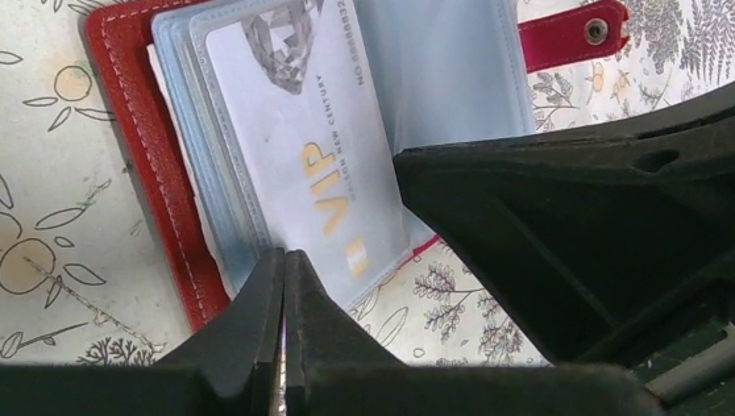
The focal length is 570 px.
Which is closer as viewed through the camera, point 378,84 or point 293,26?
point 293,26

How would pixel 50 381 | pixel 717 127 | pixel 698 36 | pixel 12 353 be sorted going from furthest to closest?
1. pixel 698 36
2. pixel 717 127
3. pixel 12 353
4. pixel 50 381

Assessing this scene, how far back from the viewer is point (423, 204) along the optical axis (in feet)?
0.600

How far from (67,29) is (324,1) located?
0.221 ft

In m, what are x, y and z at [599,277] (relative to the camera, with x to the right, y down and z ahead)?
(0.061, 0.018, 0.161)

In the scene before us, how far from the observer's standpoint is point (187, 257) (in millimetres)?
140

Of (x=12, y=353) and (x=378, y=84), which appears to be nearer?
(x=12, y=353)

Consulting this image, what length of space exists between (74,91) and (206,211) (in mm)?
41

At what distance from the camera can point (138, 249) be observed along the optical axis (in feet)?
0.442

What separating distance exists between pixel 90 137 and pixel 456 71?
0.124 metres

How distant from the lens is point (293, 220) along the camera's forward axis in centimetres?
15.2

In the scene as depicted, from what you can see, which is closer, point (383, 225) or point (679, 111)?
point (679, 111)

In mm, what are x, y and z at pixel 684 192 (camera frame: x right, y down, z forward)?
(71, -4, 137)

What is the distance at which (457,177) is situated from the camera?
6.75 inches

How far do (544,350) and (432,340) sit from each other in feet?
0.194

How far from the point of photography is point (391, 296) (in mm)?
206

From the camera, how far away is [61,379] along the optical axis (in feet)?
0.102

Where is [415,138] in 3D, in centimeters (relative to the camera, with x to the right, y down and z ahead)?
(1.5, -2.3, 19.0)

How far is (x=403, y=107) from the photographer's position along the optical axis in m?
0.185

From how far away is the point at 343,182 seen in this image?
0.541 ft

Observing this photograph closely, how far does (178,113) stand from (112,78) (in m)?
0.017

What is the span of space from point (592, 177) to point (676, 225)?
0.071 ft

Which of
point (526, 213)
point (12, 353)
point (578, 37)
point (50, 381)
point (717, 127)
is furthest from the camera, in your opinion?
point (578, 37)
